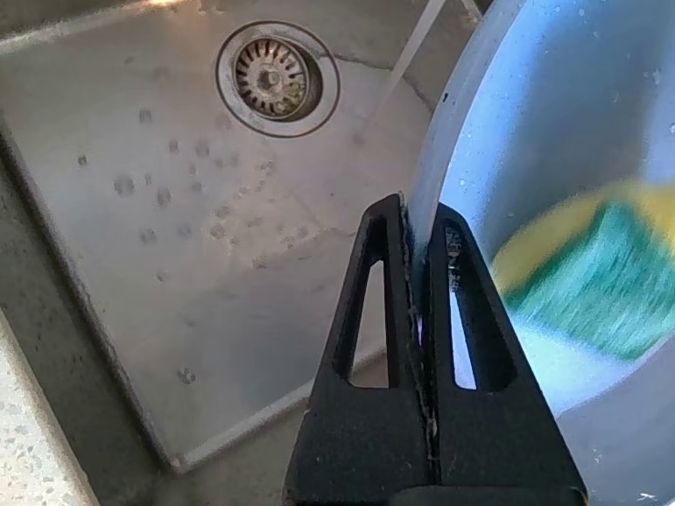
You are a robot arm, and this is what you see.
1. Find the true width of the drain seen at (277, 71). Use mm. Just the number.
114
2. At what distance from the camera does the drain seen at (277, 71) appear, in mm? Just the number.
521
